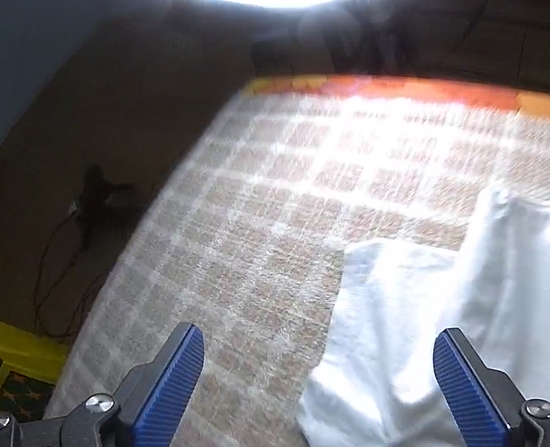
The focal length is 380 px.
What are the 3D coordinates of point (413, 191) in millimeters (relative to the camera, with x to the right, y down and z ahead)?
(96, -22, 256)

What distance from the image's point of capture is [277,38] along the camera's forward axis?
36.00 inches

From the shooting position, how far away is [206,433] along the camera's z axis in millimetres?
232

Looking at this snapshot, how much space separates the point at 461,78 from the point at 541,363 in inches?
26.72

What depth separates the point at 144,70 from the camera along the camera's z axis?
1.321m

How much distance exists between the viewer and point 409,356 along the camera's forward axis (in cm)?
19.9

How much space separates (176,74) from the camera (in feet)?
3.859

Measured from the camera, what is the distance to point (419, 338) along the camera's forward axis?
7.91 inches

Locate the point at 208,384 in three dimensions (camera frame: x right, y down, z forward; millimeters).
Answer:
(-49, 112, 251)

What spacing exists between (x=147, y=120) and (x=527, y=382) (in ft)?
3.730

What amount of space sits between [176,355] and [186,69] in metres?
1.223

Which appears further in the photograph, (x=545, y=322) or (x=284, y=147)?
(x=284, y=147)

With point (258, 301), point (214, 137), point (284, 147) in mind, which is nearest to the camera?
point (258, 301)

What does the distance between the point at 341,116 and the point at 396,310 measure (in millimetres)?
187

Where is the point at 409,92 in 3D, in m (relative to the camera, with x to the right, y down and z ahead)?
(0.117, -0.117, 0.312)

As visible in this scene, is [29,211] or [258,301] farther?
[29,211]

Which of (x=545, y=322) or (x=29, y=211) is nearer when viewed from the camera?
(x=545, y=322)

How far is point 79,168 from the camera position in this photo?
114.1 centimetres

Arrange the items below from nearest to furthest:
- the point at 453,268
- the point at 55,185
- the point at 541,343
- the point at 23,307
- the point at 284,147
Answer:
the point at 541,343
the point at 453,268
the point at 284,147
the point at 23,307
the point at 55,185

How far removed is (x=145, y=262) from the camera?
0.348 m

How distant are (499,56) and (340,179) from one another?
653 mm

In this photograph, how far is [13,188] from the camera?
1379 millimetres

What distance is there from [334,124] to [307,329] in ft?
0.596
